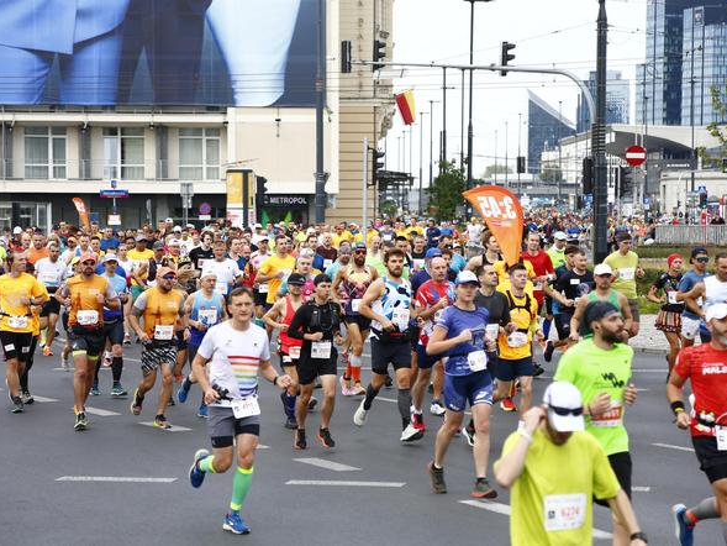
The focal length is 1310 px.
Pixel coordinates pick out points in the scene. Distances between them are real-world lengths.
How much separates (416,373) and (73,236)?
12080 millimetres

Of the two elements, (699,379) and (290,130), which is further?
(290,130)

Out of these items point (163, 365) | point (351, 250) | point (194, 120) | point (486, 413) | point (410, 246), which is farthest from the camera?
point (194, 120)

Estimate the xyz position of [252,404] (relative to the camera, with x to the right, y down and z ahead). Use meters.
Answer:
(-0.77, 0.92, 9.15)

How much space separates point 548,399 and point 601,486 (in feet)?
1.88

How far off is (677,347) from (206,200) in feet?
158

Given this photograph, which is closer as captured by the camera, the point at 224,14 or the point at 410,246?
the point at 410,246

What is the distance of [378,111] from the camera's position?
72.5 meters

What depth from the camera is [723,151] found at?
3375 cm

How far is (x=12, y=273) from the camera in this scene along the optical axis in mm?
14270

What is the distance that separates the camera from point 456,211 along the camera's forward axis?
62.1 meters

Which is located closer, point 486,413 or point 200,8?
point 486,413

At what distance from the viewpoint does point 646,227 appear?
4893cm

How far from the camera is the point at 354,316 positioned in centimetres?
1564

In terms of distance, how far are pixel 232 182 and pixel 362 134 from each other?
34748mm

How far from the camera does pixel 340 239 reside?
92.2ft

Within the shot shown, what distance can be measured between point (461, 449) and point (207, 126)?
5184 centimetres

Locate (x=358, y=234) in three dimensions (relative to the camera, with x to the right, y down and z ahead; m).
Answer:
(-0.13, -1.03, 34.72)

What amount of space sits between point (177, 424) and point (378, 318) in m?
2.43

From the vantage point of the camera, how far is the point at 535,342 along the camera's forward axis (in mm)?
20977

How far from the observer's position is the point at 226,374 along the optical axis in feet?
30.2

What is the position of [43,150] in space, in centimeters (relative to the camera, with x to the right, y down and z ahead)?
(-1500, -576, 6146)

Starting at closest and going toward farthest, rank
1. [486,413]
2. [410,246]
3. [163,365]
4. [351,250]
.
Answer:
[486,413]
[163,365]
[351,250]
[410,246]
